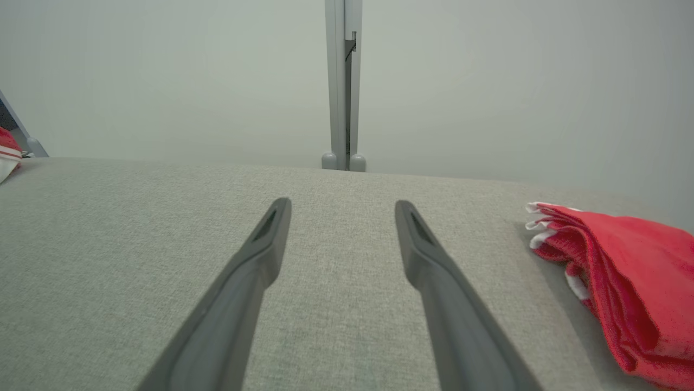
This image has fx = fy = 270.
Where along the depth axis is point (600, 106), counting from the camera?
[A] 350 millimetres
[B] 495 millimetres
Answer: B
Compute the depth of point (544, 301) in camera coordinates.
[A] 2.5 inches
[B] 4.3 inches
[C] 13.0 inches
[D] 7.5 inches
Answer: D
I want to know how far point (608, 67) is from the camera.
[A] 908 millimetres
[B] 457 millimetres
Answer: B
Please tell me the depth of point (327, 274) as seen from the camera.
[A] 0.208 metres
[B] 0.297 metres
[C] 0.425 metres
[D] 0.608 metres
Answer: A
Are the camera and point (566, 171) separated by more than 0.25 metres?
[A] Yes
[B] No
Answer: A
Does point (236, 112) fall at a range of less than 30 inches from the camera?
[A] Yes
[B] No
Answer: A
